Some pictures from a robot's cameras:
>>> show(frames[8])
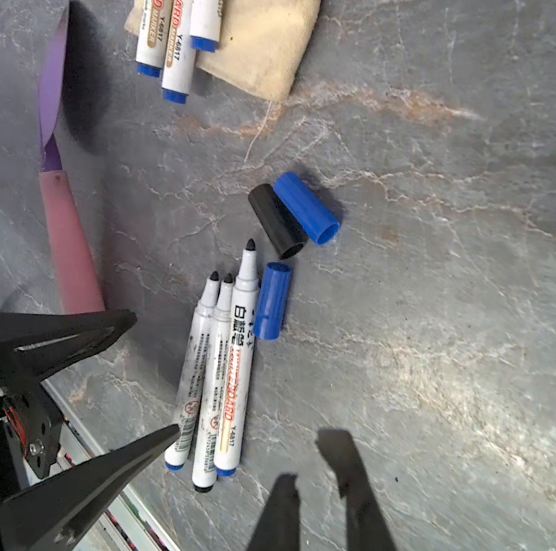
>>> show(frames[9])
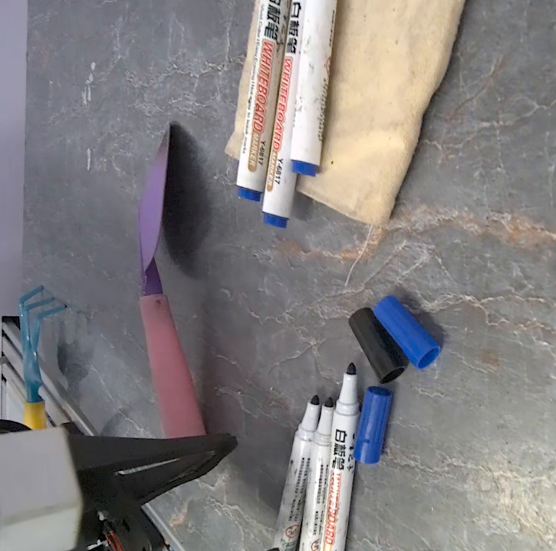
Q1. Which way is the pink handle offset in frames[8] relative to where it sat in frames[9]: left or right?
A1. Left

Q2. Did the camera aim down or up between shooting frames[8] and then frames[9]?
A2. Up

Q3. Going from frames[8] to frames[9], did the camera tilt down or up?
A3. Up

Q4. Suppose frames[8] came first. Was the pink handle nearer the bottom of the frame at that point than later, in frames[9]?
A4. No

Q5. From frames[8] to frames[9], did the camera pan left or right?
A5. Left

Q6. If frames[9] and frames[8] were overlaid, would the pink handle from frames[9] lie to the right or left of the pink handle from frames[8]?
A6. Right

